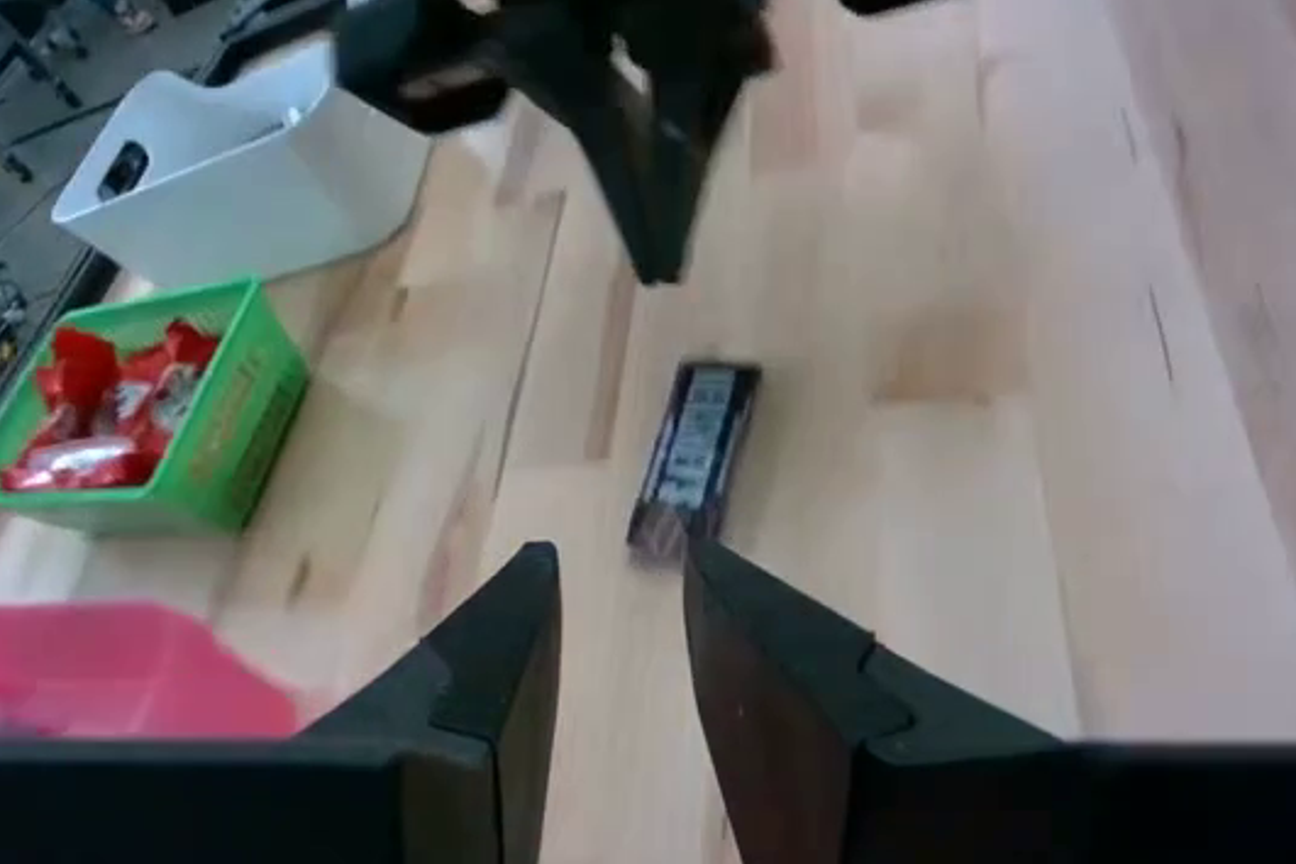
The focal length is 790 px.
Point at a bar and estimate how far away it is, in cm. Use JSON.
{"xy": [694, 455], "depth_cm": 25.7}
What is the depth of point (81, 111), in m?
3.954
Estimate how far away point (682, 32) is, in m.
0.208
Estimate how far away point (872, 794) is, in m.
0.056
